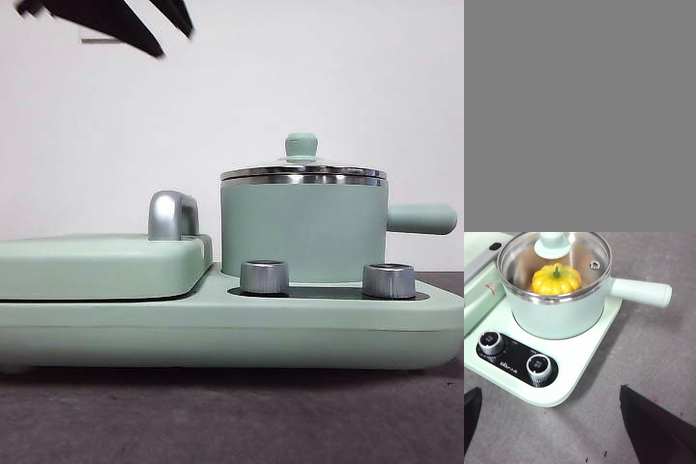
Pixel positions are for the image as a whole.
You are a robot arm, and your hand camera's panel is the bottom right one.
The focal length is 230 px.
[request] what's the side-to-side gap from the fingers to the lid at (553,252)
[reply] 0.005 m to the right.
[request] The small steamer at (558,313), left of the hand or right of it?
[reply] Right.
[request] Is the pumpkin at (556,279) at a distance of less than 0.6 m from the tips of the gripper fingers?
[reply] Yes.
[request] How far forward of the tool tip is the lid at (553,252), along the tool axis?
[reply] About 0.217 m.
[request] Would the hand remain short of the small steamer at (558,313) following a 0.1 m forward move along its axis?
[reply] Yes.
